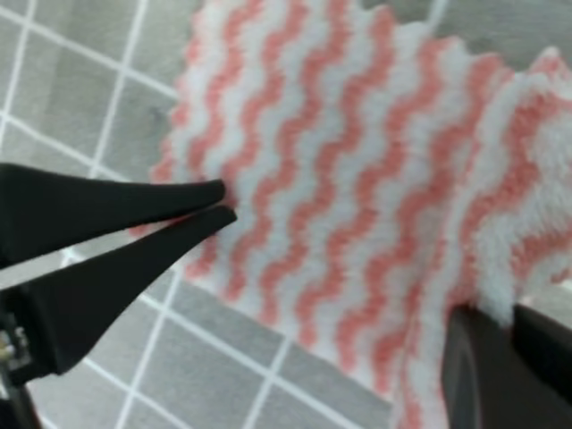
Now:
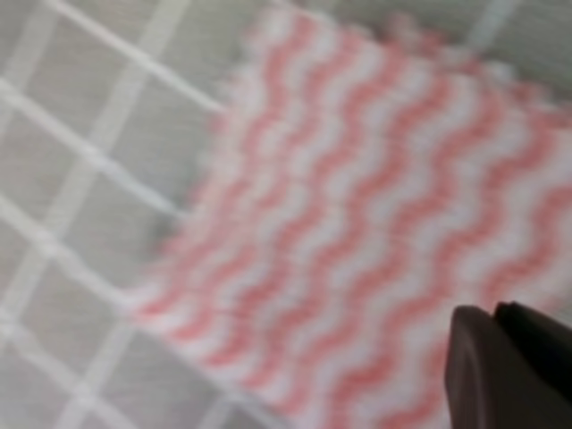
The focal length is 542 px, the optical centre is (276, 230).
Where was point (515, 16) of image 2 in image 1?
out of view
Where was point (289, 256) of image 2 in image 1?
hidden
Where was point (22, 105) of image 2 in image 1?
out of view
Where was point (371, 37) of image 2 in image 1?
out of view
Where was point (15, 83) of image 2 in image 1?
out of view
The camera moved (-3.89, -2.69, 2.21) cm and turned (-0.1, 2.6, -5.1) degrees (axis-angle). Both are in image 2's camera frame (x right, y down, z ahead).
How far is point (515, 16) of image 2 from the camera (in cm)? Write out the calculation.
Match in image 1: out of view, so can't triangulate
Estimated depth ≈ 15.2 cm
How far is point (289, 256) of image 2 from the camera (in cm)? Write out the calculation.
Match in image 1: hidden, so can't triangulate
Estimated depth ≈ 18.1 cm
